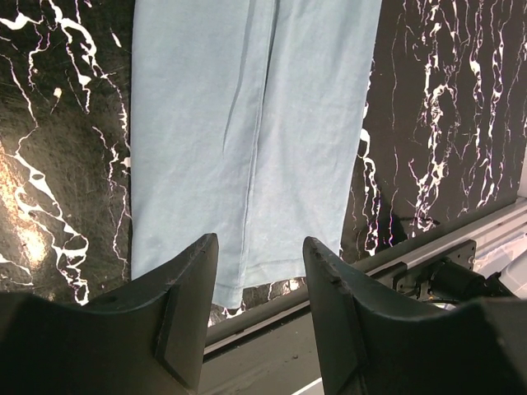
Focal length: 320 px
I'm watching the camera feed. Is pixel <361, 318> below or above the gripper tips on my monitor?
below

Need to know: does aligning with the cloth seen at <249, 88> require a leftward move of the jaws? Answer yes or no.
yes

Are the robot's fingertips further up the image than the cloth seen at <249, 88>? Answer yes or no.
no

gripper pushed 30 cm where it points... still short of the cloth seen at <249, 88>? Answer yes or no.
no

